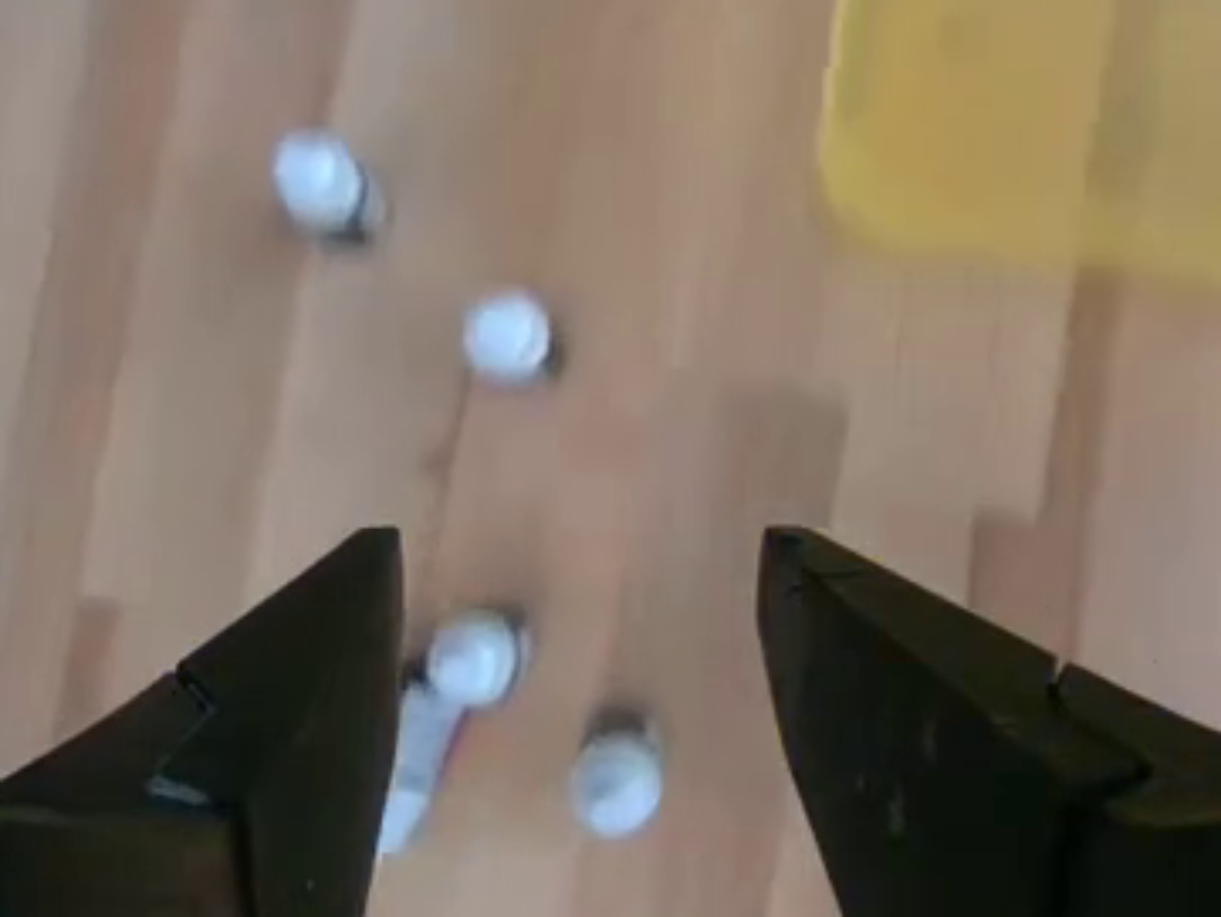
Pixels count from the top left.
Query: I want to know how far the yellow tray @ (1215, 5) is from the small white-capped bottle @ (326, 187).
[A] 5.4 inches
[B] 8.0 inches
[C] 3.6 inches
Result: [B] 8.0 inches
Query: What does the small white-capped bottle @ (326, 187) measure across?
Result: 0.7 inches
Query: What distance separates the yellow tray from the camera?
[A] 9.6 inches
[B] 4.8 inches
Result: [A] 9.6 inches
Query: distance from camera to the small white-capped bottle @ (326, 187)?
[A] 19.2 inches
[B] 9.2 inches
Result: [B] 9.2 inches
